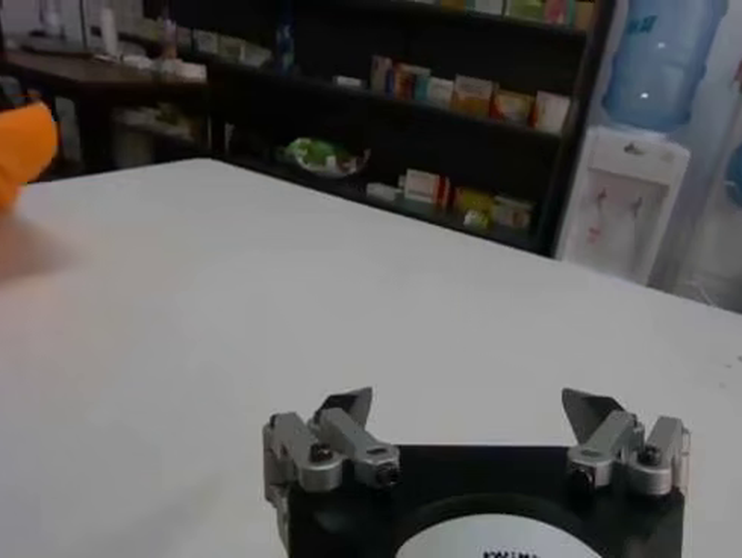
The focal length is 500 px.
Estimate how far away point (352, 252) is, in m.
0.59
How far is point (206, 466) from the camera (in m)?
0.28
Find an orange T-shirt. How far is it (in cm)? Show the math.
Pixel: (0, 149)
Edge pixels: (6, 109), (6, 210)
Apparent size = 210 − 109 = 101 px
Real size ≈ 8.3 cm
Distance from the camera = focal length × real size ÷ apparent size = 500 × 8.3 ÷ 101 = 41.1 cm
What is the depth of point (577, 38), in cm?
162.0
